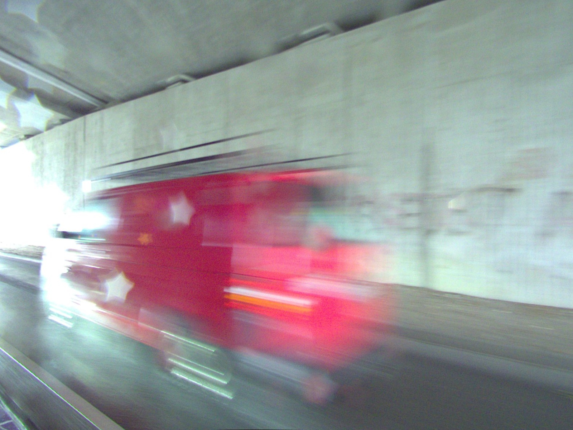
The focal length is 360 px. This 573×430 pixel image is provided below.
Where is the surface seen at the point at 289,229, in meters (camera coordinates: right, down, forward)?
(0.02, 0.10, 2.39)

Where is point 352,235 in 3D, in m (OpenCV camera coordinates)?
(0.38, 0.12, 2.09)

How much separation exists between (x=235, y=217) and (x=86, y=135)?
15649mm

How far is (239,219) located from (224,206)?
0.76 feet

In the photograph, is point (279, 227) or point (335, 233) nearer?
point (335, 233)

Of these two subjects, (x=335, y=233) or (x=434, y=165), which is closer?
(x=335, y=233)

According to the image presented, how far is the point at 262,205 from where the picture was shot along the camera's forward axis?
2.60 metres

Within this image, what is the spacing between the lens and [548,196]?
5660 mm

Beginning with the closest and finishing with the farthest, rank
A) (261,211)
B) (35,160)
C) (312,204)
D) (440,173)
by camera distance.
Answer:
(312,204) < (261,211) < (440,173) < (35,160)

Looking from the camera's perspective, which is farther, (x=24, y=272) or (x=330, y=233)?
(x=24, y=272)

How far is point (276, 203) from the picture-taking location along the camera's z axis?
255cm

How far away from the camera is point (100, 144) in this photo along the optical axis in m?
14.6

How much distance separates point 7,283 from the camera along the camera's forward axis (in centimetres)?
804

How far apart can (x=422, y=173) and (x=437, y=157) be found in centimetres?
38

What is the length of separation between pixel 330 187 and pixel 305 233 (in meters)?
0.33

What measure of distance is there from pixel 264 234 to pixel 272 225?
93mm

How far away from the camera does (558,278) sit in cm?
565

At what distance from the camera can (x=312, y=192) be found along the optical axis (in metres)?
2.40

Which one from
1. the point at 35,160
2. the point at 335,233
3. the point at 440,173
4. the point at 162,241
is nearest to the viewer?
the point at 335,233

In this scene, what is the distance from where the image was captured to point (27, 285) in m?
7.89

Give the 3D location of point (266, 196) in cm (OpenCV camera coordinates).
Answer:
(-14, -13, 260)

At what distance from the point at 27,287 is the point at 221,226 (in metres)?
7.30

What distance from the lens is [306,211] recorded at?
7.80 feet
